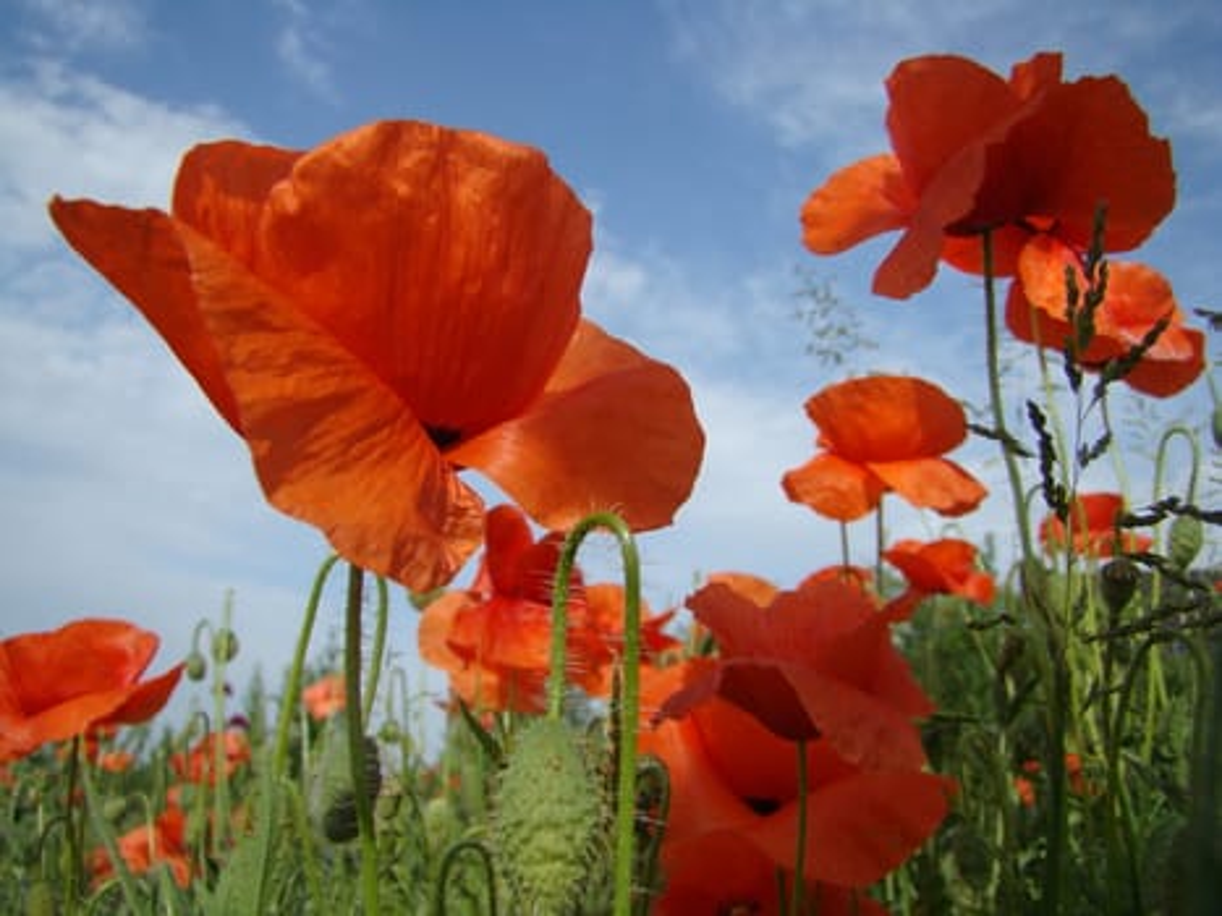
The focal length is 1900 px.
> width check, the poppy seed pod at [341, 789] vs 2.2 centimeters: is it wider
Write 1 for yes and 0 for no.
0
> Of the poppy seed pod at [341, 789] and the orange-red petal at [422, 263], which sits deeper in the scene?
the poppy seed pod
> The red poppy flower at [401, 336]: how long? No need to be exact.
approx. 8 centimeters
